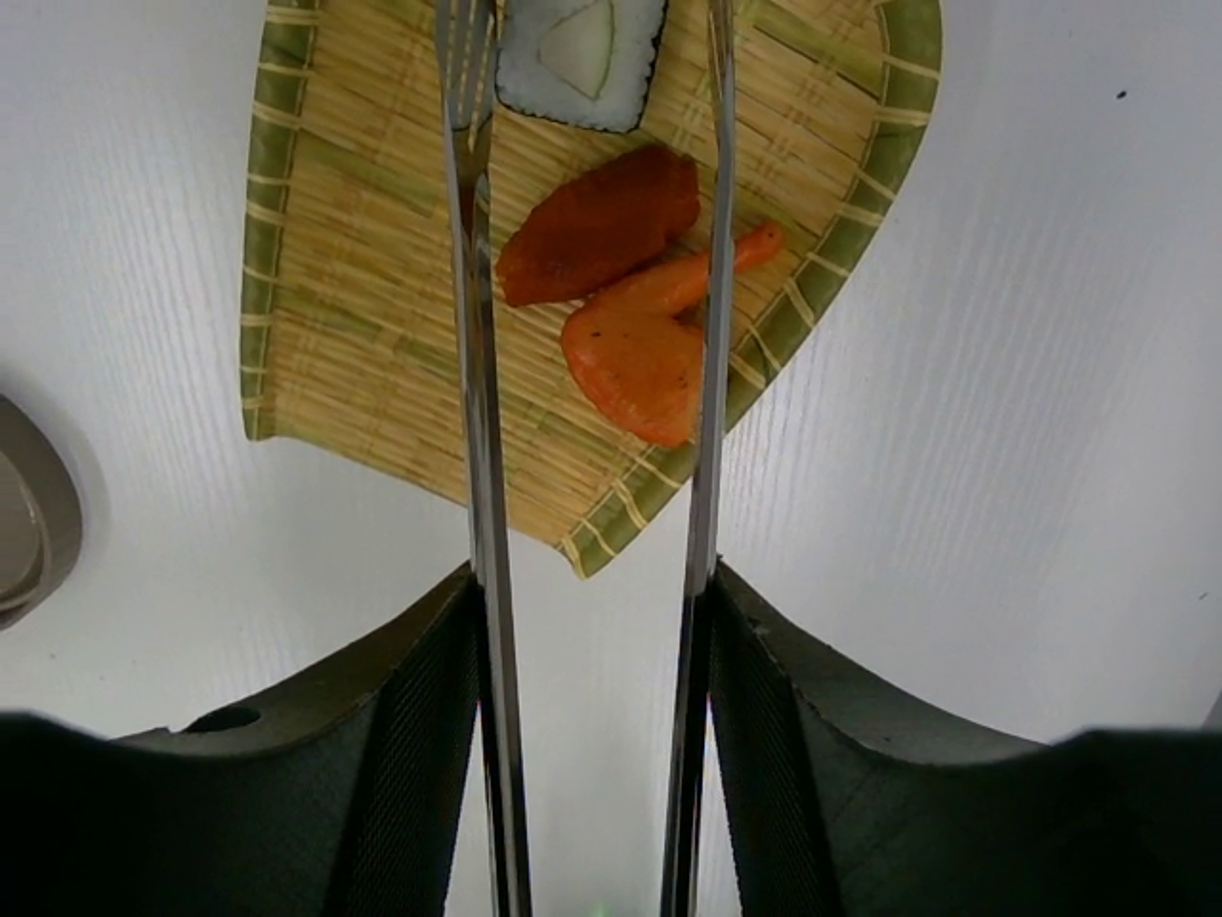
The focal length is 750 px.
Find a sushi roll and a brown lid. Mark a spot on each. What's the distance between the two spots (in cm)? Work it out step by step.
Sushi roll: at (575, 65), depth ~ 18.9 cm
Brown lid: at (41, 505), depth ~ 27.2 cm
Offset across the image ~ 23.2 cm
Depth offset = 27.2 - 18.9 = 8.3 cm
Distance = sqrt(offset across the image**2 + depth offset**2) = sqrt(23.2**2 + 8.3**2) = 24.6 cm
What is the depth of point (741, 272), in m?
0.22
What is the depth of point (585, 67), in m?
0.19
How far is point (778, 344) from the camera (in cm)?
21.9
